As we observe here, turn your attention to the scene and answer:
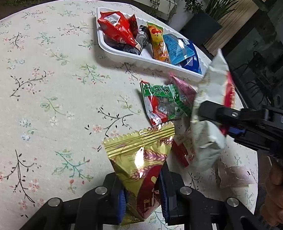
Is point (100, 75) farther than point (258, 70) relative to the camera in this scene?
No

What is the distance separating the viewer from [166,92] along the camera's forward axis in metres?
0.264

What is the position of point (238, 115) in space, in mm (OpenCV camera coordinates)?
(93, 0, 129)

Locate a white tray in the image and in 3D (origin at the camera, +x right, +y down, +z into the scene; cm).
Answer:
(122, 54), at (-3.1, -9.8, 23.7)

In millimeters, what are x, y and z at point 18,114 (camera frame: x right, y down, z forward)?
(-142, -3, 137)

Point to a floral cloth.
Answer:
(21, 91)

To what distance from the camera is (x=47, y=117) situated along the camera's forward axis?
15.6 centimetres

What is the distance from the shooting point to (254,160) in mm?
337

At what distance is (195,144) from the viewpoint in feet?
0.503

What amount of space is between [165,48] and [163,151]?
0.287 meters

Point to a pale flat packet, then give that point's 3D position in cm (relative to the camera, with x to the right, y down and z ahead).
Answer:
(233, 176), at (16.7, 10.9, 22.9)

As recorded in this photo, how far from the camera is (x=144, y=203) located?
91 mm

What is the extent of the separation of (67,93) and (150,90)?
12.5 cm

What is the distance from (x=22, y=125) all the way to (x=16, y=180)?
6.1cm

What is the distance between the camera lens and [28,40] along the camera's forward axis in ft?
0.652

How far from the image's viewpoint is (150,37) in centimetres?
33.0

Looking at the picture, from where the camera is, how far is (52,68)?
194mm

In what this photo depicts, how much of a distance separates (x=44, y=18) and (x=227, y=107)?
15.46 inches

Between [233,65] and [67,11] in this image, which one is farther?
[233,65]

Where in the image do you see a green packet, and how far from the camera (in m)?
(165, 103), 0.250 m

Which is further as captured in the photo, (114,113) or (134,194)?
(114,113)
